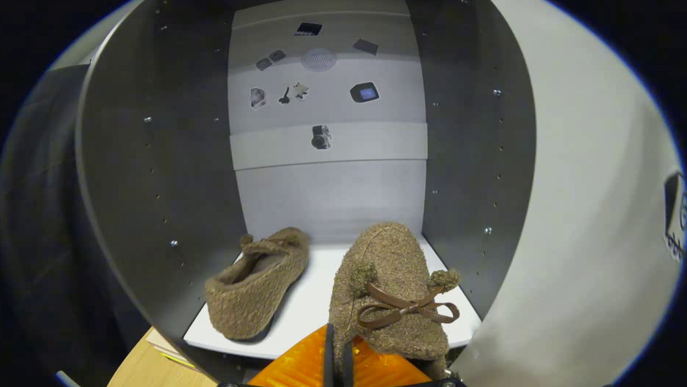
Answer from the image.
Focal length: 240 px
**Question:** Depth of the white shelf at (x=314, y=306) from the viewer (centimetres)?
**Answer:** ~26.2 centimetres

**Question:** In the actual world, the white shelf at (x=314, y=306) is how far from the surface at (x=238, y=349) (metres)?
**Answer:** ~0.114 metres

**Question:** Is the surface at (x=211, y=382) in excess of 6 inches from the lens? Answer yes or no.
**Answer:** yes

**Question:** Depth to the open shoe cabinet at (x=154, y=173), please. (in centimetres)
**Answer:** ~20.6 centimetres

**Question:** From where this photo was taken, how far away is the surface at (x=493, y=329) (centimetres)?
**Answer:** ~15.2 centimetres

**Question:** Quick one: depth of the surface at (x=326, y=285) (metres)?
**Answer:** ~0.304 metres

